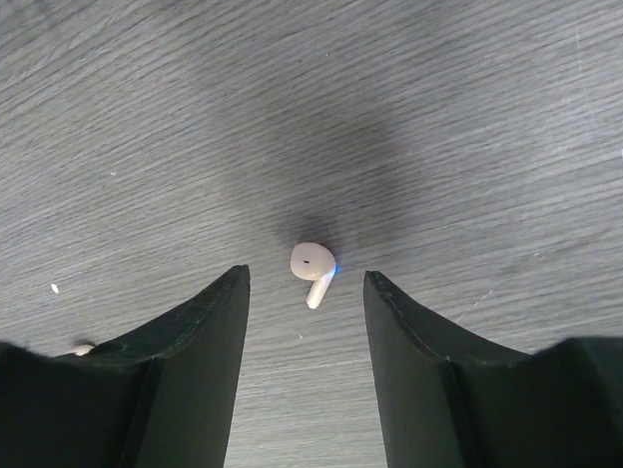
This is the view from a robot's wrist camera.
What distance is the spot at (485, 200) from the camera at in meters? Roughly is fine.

0.14

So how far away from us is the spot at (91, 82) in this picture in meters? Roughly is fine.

0.16

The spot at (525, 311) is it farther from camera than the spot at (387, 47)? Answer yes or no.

Yes.

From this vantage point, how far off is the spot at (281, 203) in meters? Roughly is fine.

0.16

